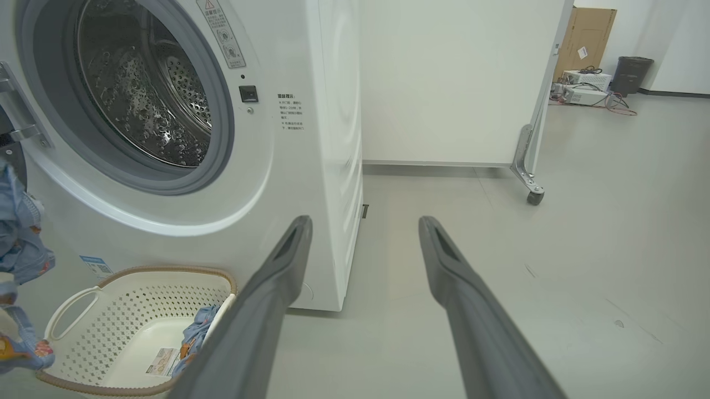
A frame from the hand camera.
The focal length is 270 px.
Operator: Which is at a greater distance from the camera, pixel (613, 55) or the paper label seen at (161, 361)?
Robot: pixel (613, 55)
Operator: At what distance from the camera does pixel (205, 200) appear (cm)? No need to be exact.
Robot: 45 centimeters
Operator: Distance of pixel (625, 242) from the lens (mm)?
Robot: 727 millimeters
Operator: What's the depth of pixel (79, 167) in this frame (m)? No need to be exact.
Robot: 0.45 meters
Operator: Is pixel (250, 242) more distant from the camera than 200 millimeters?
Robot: yes
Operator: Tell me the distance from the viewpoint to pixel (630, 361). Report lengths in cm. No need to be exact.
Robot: 47 centimeters
